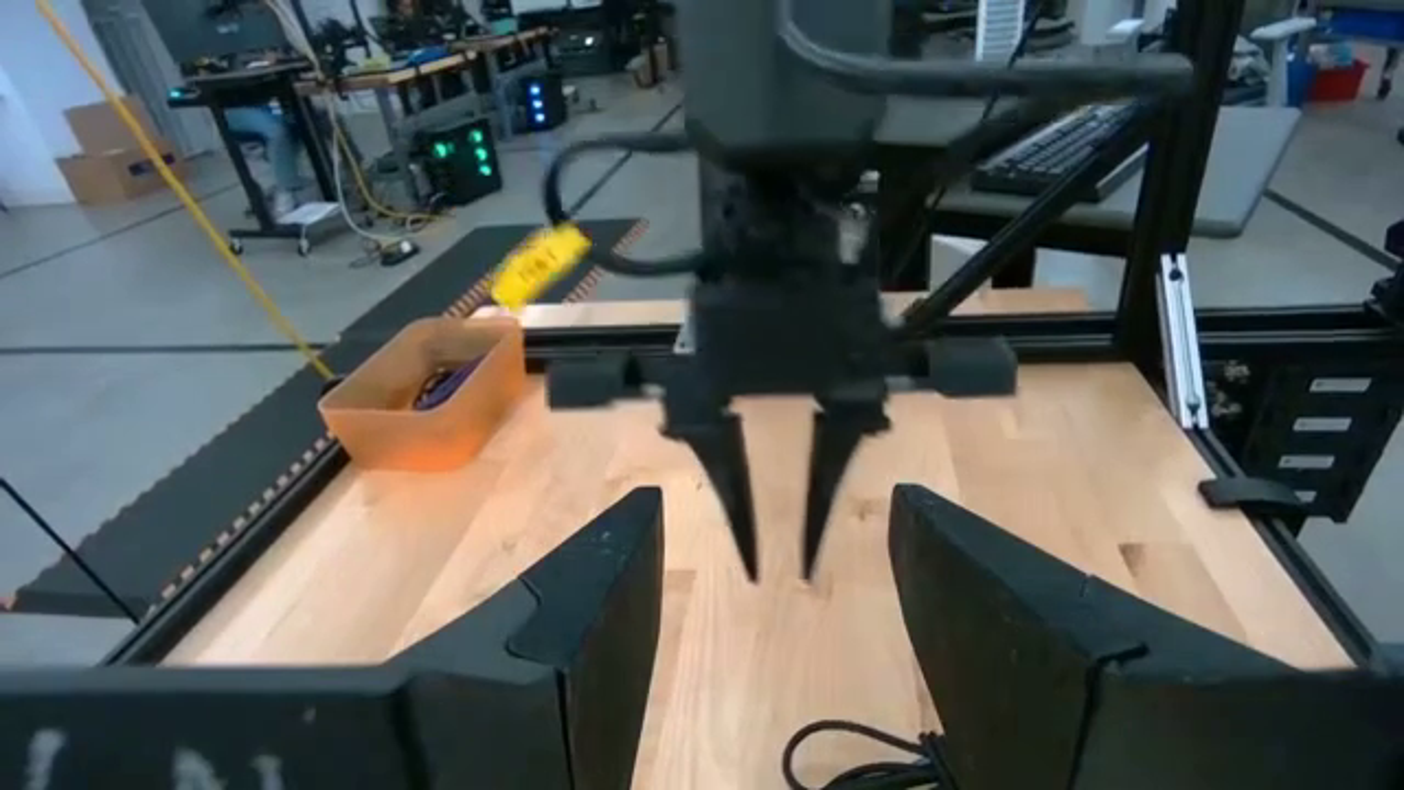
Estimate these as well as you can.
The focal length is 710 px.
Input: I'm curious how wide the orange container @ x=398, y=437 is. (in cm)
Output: 20 cm
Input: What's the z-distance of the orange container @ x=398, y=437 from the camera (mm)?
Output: 609 mm
